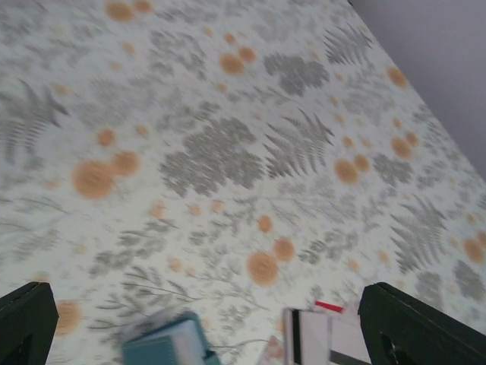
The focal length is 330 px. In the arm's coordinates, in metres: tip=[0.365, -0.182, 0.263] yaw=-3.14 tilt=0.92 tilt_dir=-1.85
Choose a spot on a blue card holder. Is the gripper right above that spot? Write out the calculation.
Blue card holder: at (143, 351)
Spot straight below the gripper: (118, 324)
Offset right in the image ≈ 0.024 m
Offset up in the image ≈ -0.024 m
Image right, in the arm's axes = (cos(yaw), sin(yaw)) = (cos(-3.14), sin(-3.14)) = (-1.000, -0.002)
Image up, in the arm's axes = (-sin(yaw), cos(yaw)) = (0.002, -1.000)
Move = offset right * image right + offset up * image up = 0.024 * (-1.000, -0.002) + (-0.024) * (0.002, -1.000) = (-0.024, 0.024) m
New position = tip + move = (0.365, -0.182) + (-0.024, 0.024) = (0.341, -0.158) m
Length of the move = sqrt((-0.024)^2 + 0.024^2) = 0.034 m
Lined up (within 0.02 m)? 0.034 >= 0.02, so no
